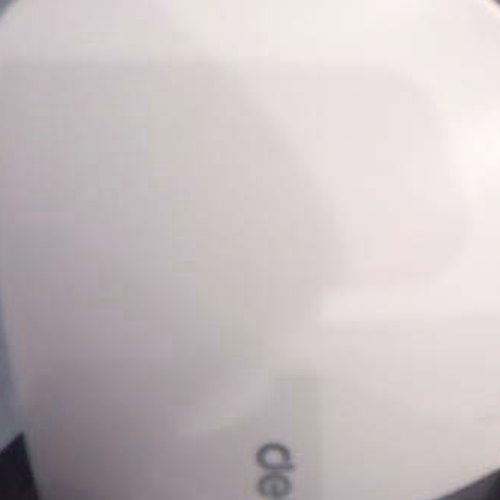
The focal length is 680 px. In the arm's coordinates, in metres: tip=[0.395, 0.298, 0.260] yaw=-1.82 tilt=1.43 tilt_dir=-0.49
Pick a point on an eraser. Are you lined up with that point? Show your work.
Eraser: at (258, 240)
Going straight down, the gripper lands at: (284, 428)
Gap right in the image: about -0.025 m
Gap up in the image: about 0.012 m
Image right, in the arm's axes = (cos(yaw), sin(yaw)) = (cos(-1.82), sin(-1.82)) = (-0.247, -0.969)
Image up, in the arm's axes = (-sin(yaw), cos(yaw)) = (0.969, -0.247)
Move = gap right * image right + gap up * image up = -0.025 * (-0.247, -0.969) + 0.012 * (0.969, -0.247) = (0.018, 0.021) m
Goal = tip + move = (0.395, 0.298) + (0.018, 0.021) = (0.413, 0.319) m
Distance to move = sqrt(0.018^2 + 0.021^2) = 0.028 m
Lined up (within 0.02 m)? 0.028 >= 0.02, so no
